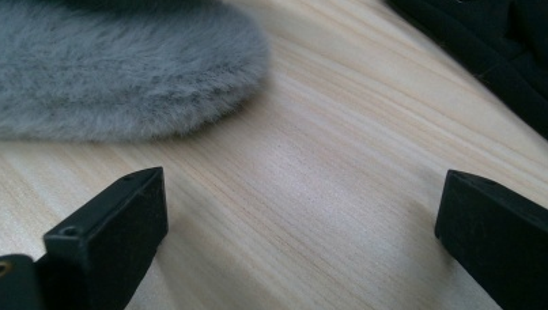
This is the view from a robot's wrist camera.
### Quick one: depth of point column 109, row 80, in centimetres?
around 8.9 cm

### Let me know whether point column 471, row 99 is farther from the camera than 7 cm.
yes

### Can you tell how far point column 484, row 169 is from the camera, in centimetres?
around 11.1 cm

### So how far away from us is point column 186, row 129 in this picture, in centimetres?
around 11.4 cm

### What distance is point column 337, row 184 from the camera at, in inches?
around 4.2 in

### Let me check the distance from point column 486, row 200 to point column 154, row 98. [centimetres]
around 9.3 cm

